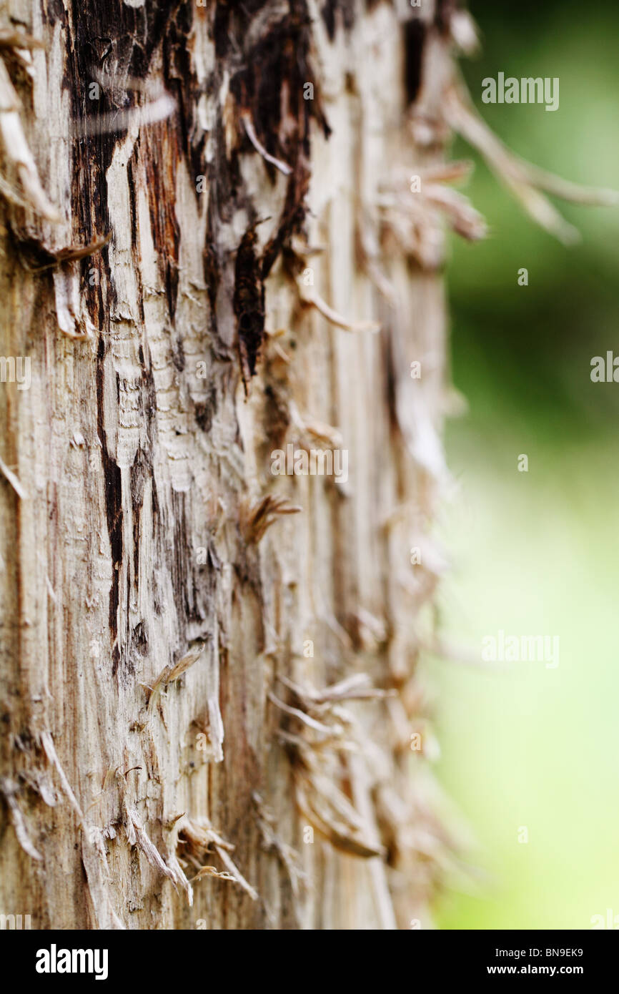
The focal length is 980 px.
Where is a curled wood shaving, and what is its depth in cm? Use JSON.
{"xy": [127, 117], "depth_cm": 29.5}
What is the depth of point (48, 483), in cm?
28.7
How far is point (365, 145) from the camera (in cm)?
39.1
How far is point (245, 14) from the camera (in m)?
0.323
